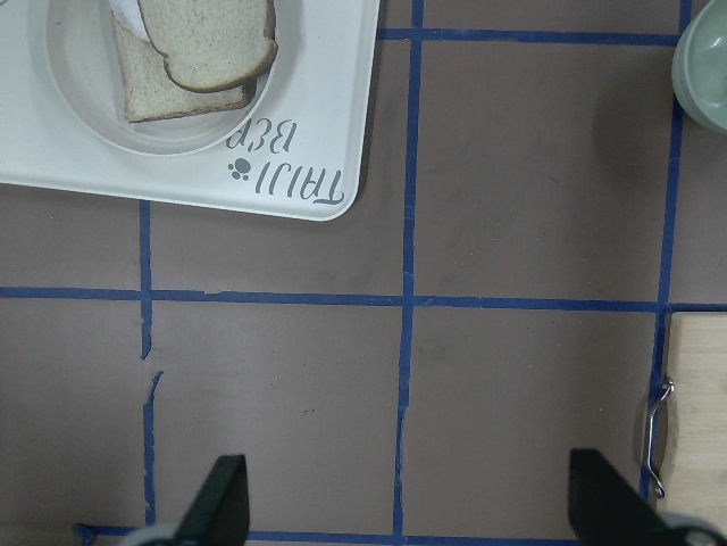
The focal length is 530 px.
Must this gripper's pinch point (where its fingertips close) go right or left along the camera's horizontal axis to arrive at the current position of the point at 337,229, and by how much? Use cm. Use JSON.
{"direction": "left", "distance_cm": 3.8}

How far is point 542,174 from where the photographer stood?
1.575 ft

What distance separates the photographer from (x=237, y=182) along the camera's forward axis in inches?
19.03

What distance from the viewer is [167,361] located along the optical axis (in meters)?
0.499

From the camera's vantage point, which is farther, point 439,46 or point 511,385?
point 511,385

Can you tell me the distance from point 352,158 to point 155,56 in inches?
7.48

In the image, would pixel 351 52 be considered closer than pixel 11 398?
Yes

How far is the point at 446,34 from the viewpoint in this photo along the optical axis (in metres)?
0.467

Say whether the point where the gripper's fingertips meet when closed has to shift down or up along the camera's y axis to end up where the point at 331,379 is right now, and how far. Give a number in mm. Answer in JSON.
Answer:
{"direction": "down", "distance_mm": 44}

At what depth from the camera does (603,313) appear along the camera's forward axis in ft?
1.619

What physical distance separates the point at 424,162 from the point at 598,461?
1.232 ft

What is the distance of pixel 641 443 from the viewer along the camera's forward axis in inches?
19.93

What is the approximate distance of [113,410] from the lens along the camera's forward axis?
1.656 feet

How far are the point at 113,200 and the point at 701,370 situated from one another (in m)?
0.564

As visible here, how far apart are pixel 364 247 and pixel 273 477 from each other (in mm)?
240

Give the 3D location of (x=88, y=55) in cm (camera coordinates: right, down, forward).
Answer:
(-25.1, -19.6, 47.5)

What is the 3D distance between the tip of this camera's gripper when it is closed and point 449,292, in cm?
34.2

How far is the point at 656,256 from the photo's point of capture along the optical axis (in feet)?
1.597

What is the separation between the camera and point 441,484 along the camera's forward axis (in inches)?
20.25

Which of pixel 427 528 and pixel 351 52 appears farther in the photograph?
pixel 427 528

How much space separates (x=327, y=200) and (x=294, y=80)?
0.365ft

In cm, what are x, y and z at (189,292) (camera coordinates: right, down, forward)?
(-16.5, 1.9, 49.4)

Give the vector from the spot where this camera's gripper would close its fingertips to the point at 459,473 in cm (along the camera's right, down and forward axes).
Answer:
(7.9, 13.7, 35.3)

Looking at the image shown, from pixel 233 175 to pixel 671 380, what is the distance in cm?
44.7

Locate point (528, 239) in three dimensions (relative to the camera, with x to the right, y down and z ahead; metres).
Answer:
(0.150, -0.031, 0.487)
